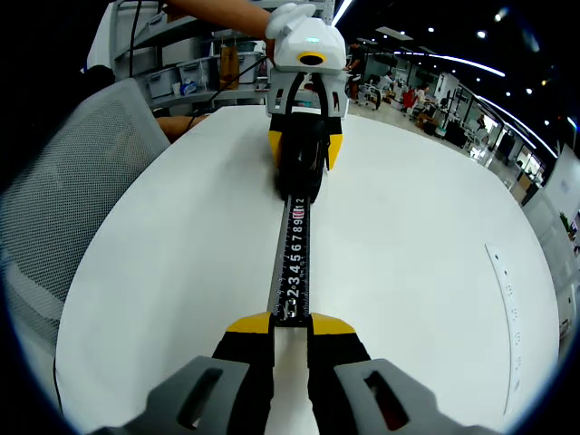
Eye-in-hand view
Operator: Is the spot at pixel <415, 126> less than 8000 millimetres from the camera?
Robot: Yes.
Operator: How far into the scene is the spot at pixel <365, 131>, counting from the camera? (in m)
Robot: Around 0.397 metres.
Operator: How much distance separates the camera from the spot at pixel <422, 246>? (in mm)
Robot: Around 186 millimetres.
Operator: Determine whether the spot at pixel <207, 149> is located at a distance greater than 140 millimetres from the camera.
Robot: Yes.
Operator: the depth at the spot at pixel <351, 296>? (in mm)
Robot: Around 146 millimetres.
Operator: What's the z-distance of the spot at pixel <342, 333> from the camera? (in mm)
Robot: Around 82 millimetres.
